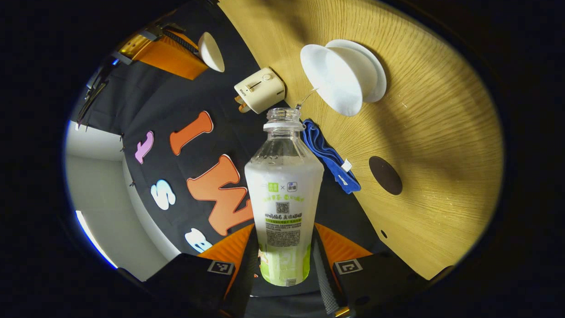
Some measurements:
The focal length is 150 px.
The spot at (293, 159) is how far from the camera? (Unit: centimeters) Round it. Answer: Depth: 9 cm.
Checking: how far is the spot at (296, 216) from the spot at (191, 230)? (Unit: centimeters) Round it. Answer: Estimated: 89 cm.
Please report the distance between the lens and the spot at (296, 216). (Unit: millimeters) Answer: About 90 mm.
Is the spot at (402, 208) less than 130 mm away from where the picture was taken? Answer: no
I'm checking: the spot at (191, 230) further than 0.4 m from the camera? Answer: yes
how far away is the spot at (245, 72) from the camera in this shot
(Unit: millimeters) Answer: Approximately 558 mm.
